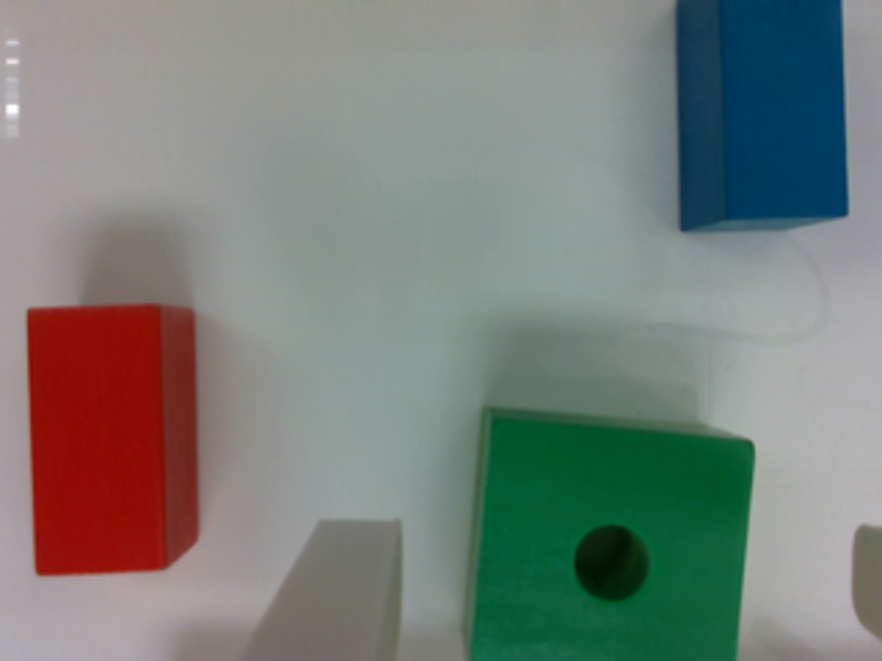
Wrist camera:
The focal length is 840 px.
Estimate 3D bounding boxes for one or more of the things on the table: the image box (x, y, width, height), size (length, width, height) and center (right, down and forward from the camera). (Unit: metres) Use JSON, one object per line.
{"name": "red block", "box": [28, 306, 170, 270], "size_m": [0.057, 0.030, 0.030], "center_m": [-0.075, 0.024, 0.202]}

